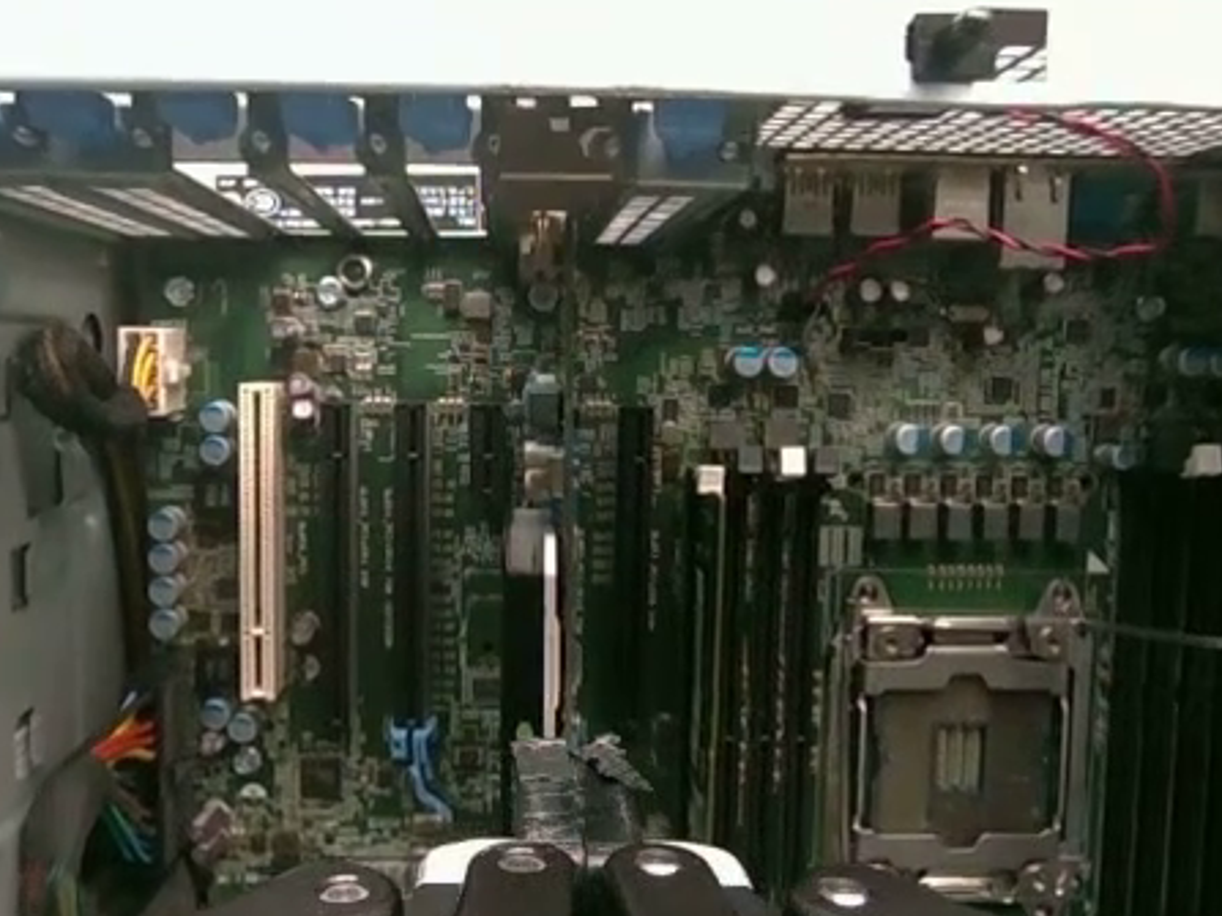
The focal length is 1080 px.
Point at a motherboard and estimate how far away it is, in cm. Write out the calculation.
Location: (750, 499)
Edge pixels: (148, 547), (1122, 560)
Size in pixels = sqrt((1122 - 148)^2 + (560 - 547)^2) = 974 px
Actual size: about 27.3 cm
Distance = focal length * actual size / size in pixels = 1080 * 27.3 / 974 = 30.3 cm
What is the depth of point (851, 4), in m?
0.15
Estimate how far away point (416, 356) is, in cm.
29.9
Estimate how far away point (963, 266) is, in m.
0.30
